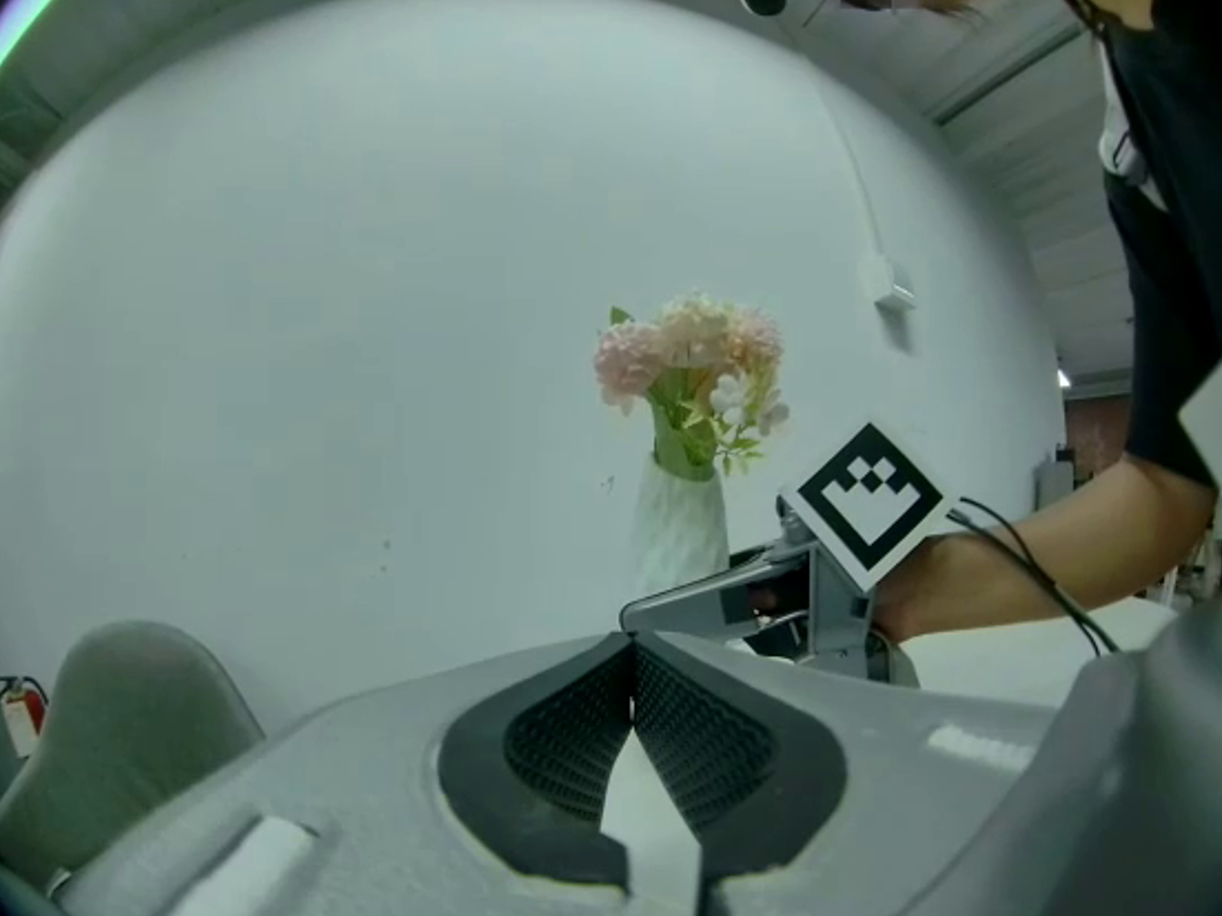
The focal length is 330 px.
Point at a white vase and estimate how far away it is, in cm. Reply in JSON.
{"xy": [679, 515], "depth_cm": 20.5}
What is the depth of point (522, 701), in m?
0.064
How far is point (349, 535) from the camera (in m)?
0.287
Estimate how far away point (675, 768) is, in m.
0.081
